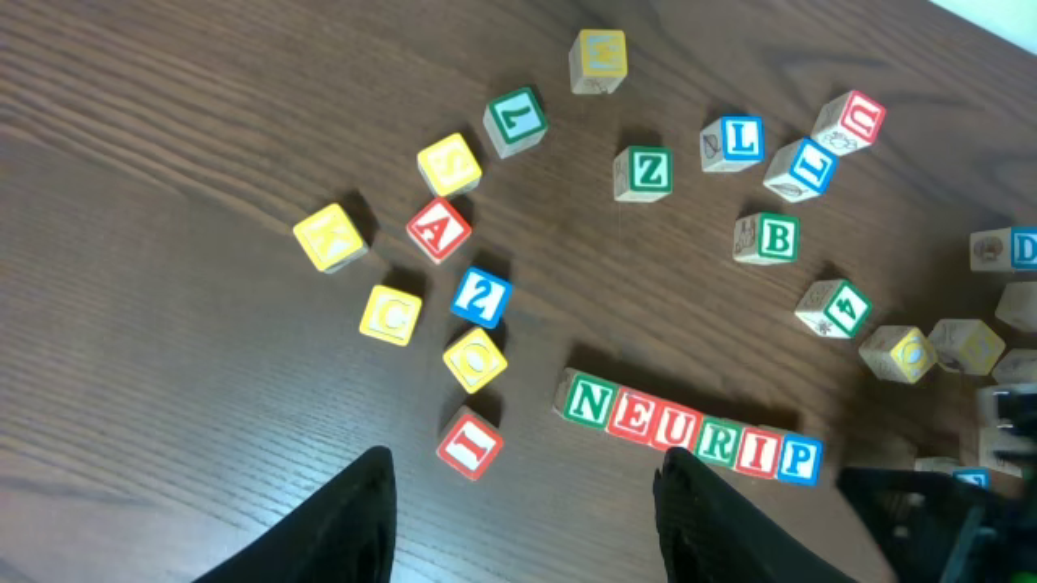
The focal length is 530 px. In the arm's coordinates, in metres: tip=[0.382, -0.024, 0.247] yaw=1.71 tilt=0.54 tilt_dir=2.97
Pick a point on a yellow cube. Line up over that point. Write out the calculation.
Yellow cube: at (473, 358)
Where the gripper would land: (450, 369)
Error right in the image: about 0.014 m
Error up in the image: about 0.006 m
Image right, in the arm's axes = (cos(yaw), sin(yaw)) = (cos(1.71), sin(1.71)) = (-0.139, 0.990)
Image up, in the arm's axes = (-sin(yaw), cos(yaw)) = (-0.990, -0.139)
Move = error right * image right + error up * image up = 0.014 * (-0.139, 0.990) + 0.006 * (-0.990, -0.139) = (-0.008, 0.013) m
New position = tip + move = (0.382, -0.024) + (-0.008, 0.013) = (0.374, -0.011) m
Distance to move = sqrt((-0.008)^2 + 0.013^2) = 0.015 m
Already lined up (within 0.02 m)? 0.015 < 0.02, so yes
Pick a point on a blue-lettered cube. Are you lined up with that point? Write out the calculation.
Blue-lettered cube: at (801, 170)
Where the gripper would land: (450, 369)
Error right in the image: about 0.235 m
Error up in the image: about 0.134 m
Image right, in the arm's axes = (cos(yaw), sin(yaw)) = (cos(1.71), sin(1.71)) = (-0.139, 0.990)
Image up, in the arm's axes = (-sin(yaw), cos(yaw)) = (-0.990, -0.139)
Move = error right * image right + error up * image up = 0.235 * (-0.139, 0.990) + 0.134 * (-0.990, -0.139) = (-0.165, 0.214) m
New position = tip + move = (0.382, -0.024) + (-0.165, 0.214) = (0.217, 0.190) m
Distance to move = sqrt((-0.165)^2 + 0.214^2) = 0.270 m
Lined up (within 0.02 m)? 0.270 >= 0.02, so no
